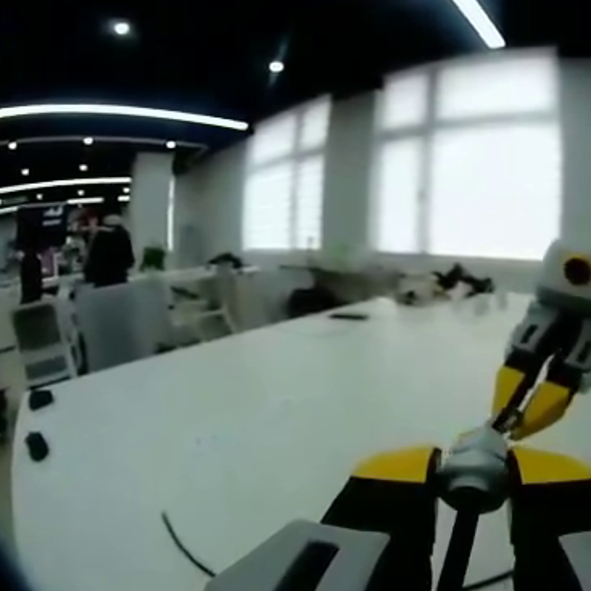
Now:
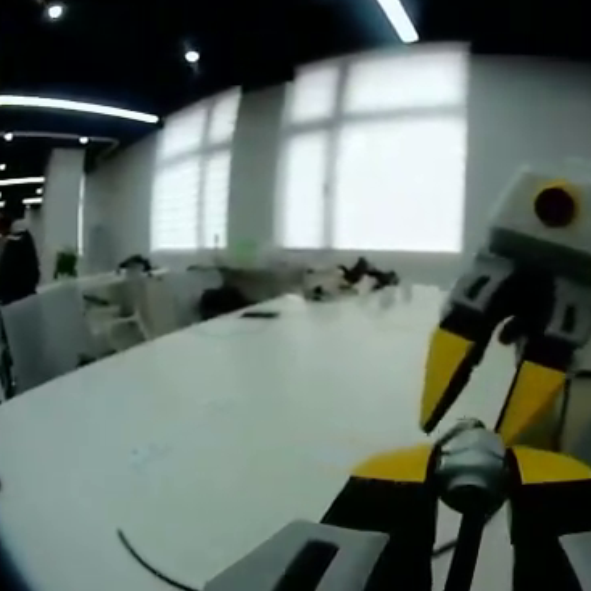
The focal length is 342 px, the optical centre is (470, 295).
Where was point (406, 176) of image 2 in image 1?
[502, 182]
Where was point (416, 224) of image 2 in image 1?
[512, 231]
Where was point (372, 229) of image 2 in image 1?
[468, 235]
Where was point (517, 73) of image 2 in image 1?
out of view
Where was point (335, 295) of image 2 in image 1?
[428, 300]
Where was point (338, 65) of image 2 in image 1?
[427, 72]
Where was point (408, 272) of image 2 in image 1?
[504, 280]
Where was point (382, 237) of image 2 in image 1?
[478, 244]
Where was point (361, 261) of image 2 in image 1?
[456, 268]
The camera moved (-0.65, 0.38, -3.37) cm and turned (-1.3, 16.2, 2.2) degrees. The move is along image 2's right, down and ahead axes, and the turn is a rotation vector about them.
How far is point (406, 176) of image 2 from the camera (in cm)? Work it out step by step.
Same point in image 1: (502, 182)
Lens distortion: too large to triangulate
Depth by eye ≈ 244.3 cm
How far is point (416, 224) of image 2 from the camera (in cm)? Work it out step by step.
Same point in image 1: (512, 231)
Lens distortion: small
Corrected for the turn = (512, 231) rotated by (1.3, -16.2, -2.2) degrees = (412, 223)
Shift in x = 412 − 416 = -4 px, too small to triangulate
Depth by eye ≈ 251.2 cm
